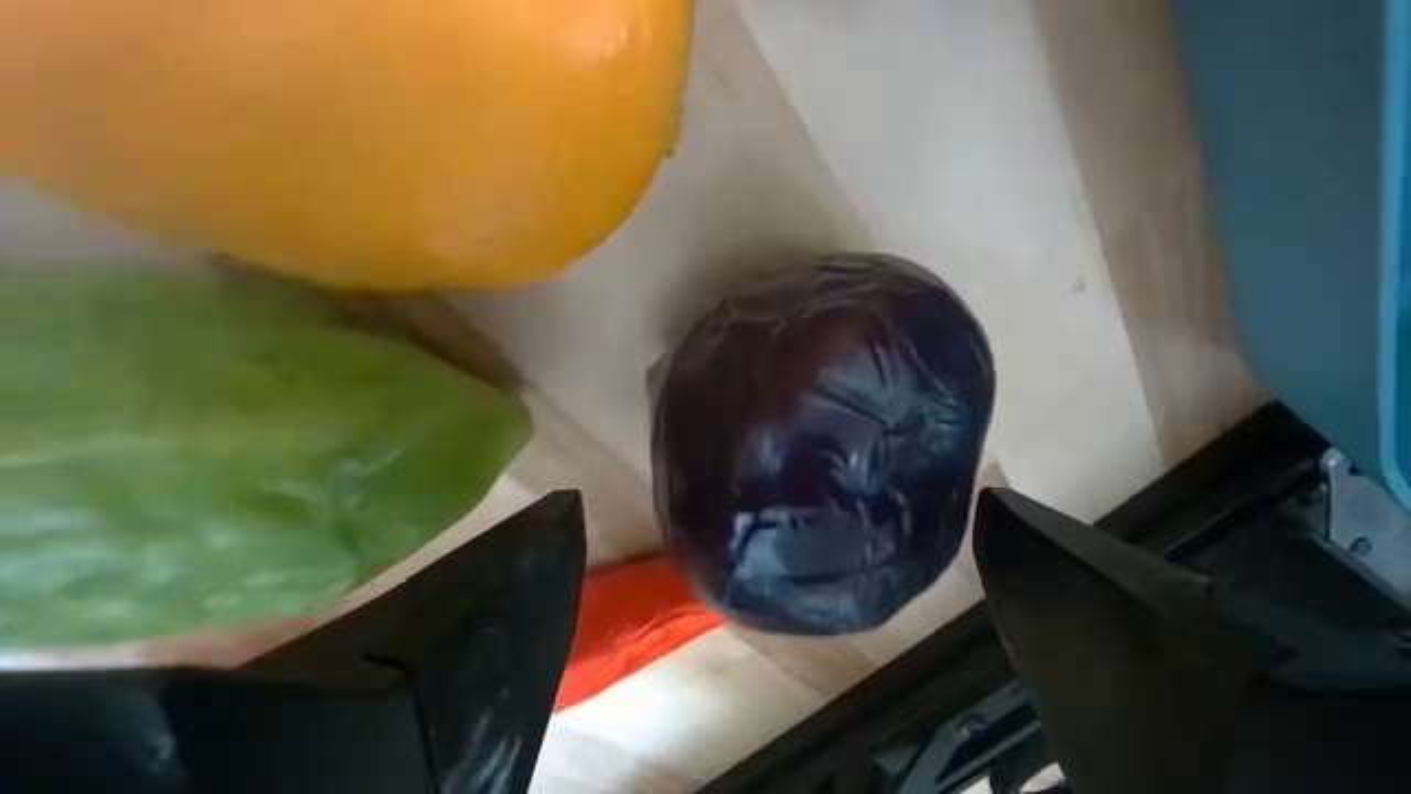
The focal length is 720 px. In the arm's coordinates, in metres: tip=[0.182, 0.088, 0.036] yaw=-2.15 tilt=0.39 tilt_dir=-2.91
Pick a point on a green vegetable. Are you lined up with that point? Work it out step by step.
Green vegetable: pixel (223, 466)
Where the gripper would land: (784, 522)
Gap right in the image ≈ -0.072 m
Gap up in the image ≈ 0.020 m
Image right, in the arm's axes = (cos(yaw), sin(yaw)) = (cos(-2.15), sin(-2.15)) = (-0.547, -0.837)
Image up, in the arm's axes = (-sin(yaw), cos(yaw)) = (0.837, -0.547)
Move = gap right × image right + gap up × image up = -0.072 × (-0.547, -0.837) + 0.020 × (0.837, -0.547) = (0.056, 0.049) m
Target = tip + move = (0.182, 0.088) + (0.056, 0.049) = (0.238, 0.137) m
Length of the move = √(0.056² + 0.049²) = 0.074 m
Lined up (within 0.02 m)? 0.074 ≥ 0.02, so no
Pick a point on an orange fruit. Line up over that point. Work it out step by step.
Orange fruit: pixel (356, 111)
Where the gripper would land: (784, 522)
Gap right in the image ≈ -0.043 m
Gap up in the image ≈ 0.064 m
Image right, in the arm's axes = (cos(yaw), sin(yaw)) = (cos(-2.15), sin(-2.15)) = (-0.547, -0.837)
Image up, in the arm's axes = (-sin(yaw), cos(yaw)) = (0.837, -0.547)
Move = gap right × image right + gap up × image up = -0.043 × (-0.547, -0.837) + 0.064 × (0.837, -0.547) = (0.077, 0.001) m
Target = tip + move = (0.182, 0.088) + (0.077, 0.001) = (0.259, 0.089) m
Length of the move = √(0.077² + 0.001²) = 0.077 m
Lined up to begin with (within 0.02 m)? 0.077 ≥ 0.02, so no
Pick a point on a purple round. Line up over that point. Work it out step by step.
Purple round: pixel (821, 444)
Where the gripper would land: (784, 522)
Gap right in the image ≈ 0.007 m
Gap up in the image ≈ 0.012 m
Image right, in the arm's axes = (cos(yaw), sin(yaw)) = (cos(-2.15), sin(-2.15)) = (-0.547, -0.837)
Image up, in the arm's axes = (-sin(yaw), cos(yaw)) = (0.837, -0.547)
Move = gap right × image right + gap up × image up = 0.007 × (-0.547, -0.837) + 0.012 × (0.837, -0.547) = (0.006, -0.012) m
Target = tip + move = (0.182, 0.088) + (0.006, -0.012) = (0.188, 0.076) m
Length of the move = √(0.006² + (-0.012)²) = 0.013 m
Lined up to begin with (within 0.02 m)? 0.013 < 0.02, so yes
